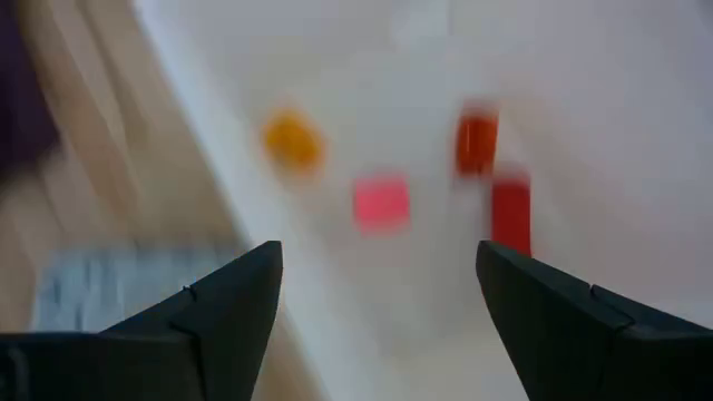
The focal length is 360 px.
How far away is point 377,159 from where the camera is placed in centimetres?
41.0

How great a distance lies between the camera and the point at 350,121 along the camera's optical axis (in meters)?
0.418

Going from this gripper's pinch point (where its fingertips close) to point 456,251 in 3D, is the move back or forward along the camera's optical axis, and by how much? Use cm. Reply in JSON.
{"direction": "forward", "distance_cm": 28.1}

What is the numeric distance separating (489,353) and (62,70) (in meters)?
0.602

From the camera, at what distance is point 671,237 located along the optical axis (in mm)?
330

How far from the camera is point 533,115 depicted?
37.4cm

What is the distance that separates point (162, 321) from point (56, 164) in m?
0.489

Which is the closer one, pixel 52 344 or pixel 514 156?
pixel 52 344

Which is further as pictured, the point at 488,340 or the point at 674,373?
the point at 488,340

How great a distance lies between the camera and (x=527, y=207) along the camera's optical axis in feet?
1.222

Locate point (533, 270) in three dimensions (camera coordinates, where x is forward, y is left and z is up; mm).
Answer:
(88, -43, -17)

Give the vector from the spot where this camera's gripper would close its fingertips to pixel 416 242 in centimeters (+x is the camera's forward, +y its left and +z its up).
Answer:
(28.5, -5.4, -2.6)

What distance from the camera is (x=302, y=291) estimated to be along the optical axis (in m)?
0.388

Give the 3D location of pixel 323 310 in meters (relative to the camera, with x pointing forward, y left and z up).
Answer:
(0.383, 0.035, -0.116)

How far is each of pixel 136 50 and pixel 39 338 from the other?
0.530 metres

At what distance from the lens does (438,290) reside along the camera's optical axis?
1.254ft

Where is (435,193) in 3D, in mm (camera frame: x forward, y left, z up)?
(403, -88, 9)

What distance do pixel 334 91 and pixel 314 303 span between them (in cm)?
24.3

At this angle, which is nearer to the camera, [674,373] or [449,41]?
[674,373]

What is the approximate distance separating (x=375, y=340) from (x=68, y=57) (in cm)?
50.8

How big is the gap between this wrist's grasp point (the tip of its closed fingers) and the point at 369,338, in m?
0.293

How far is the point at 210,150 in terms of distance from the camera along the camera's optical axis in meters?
0.427

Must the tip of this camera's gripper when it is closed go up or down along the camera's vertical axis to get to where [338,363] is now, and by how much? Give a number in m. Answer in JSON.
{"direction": "down", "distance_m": 0.151}

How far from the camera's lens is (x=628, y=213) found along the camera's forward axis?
0.342m

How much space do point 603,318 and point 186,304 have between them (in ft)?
0.256
